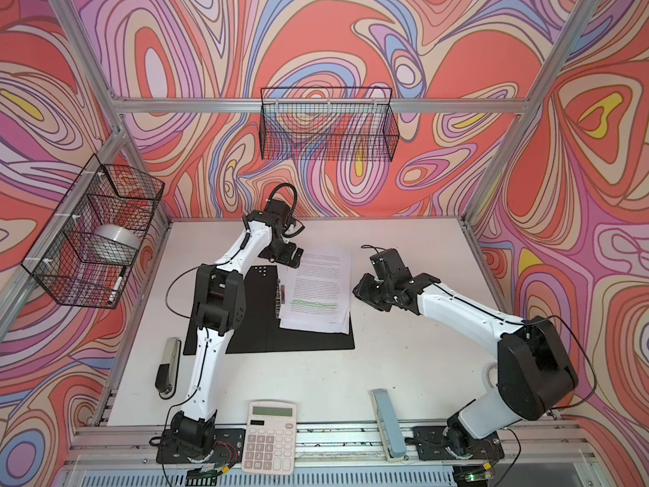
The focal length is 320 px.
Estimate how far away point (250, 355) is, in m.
0.904
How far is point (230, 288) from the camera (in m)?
0.613
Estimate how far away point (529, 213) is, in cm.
93.9
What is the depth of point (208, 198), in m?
1.204
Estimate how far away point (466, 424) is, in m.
0.639
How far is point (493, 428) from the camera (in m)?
0.579
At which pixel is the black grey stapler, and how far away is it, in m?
(166, 378), 0.798 m
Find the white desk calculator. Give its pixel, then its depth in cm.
(272, 425), 75.5 cm
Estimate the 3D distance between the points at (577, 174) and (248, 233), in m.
0.812
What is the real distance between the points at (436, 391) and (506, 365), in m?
0.421
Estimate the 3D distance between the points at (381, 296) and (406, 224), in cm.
57.9
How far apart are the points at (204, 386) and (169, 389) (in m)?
0.243
